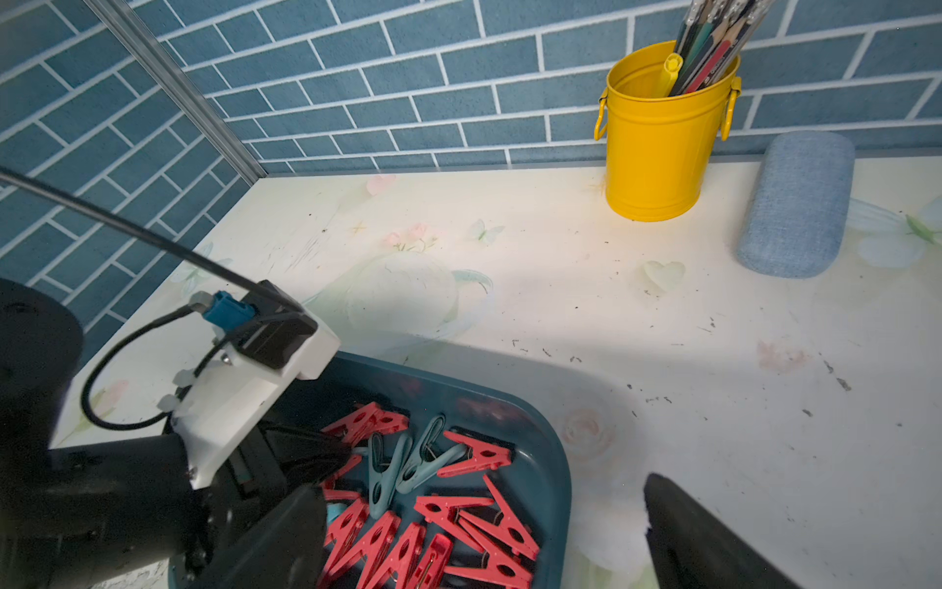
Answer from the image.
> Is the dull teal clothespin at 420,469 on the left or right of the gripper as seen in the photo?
left
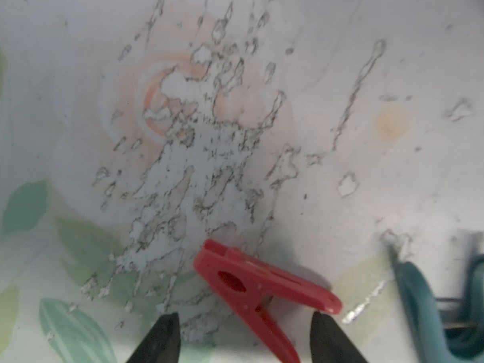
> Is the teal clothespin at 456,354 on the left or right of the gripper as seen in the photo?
right
